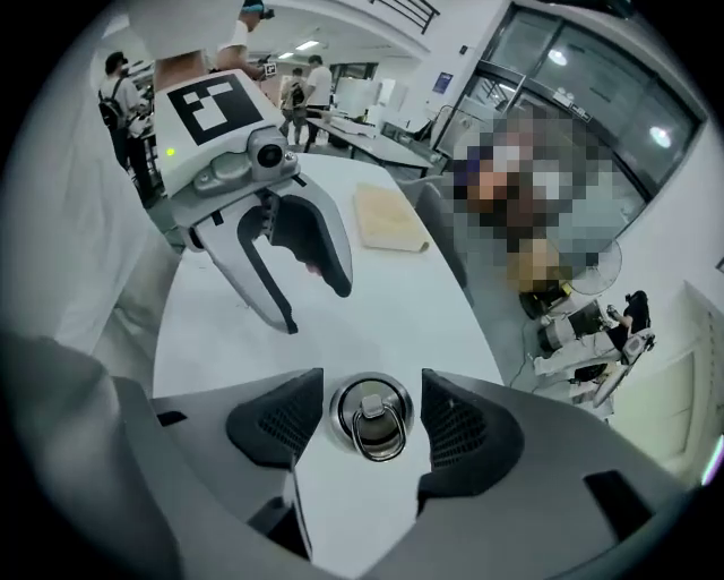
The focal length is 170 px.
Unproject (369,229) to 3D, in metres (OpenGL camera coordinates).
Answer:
(-0.001, 0.129, -0.363)

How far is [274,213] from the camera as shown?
134 millimetres

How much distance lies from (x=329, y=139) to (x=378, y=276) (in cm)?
355.4

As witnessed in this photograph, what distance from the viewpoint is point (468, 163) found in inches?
102.75

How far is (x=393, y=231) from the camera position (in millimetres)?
381

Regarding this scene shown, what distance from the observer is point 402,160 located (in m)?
1.051

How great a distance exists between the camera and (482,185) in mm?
2634

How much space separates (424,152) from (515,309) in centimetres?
322.0

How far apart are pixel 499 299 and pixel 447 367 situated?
2.166 m

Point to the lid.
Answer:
(370, 417)

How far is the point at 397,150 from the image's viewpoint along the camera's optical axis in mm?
1216

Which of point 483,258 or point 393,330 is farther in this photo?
point 483,258

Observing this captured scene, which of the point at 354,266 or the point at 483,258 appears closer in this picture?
the point at 354,266

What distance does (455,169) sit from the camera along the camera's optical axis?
2.856 metres

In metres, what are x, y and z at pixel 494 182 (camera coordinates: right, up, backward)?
(2.307, 1.939, -2.439)

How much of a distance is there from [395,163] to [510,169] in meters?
2.852

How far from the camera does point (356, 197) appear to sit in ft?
1.388

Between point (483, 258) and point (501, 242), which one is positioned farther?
point (501, 242)
